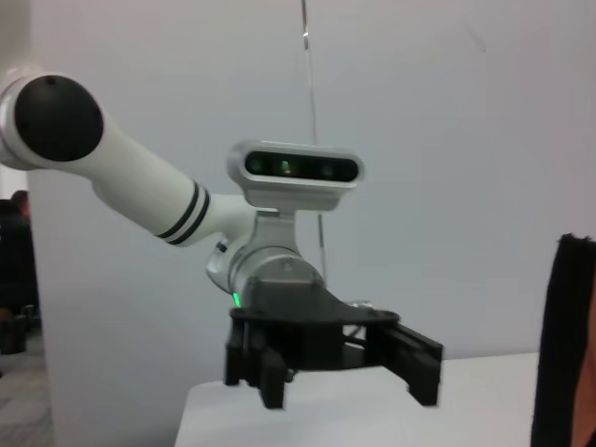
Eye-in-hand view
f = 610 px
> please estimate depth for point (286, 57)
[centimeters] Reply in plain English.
The depth of point (286, 57) is 79.8 centimeters.
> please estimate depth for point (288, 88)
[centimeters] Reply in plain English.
The depth of point (288, 88) is 80.0 centimeters.
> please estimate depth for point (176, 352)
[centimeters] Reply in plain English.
The depth of point (176, 352) is 82.0 centimeters.
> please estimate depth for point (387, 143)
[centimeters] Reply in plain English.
The depth of point (387, 143) is 81.5 centimeters.
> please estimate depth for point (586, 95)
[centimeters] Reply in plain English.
The depth of point (586, 95) is 82.5 centimeters.
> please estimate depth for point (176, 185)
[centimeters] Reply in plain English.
The depth of point (176, 185) is 53.5 centimeters.
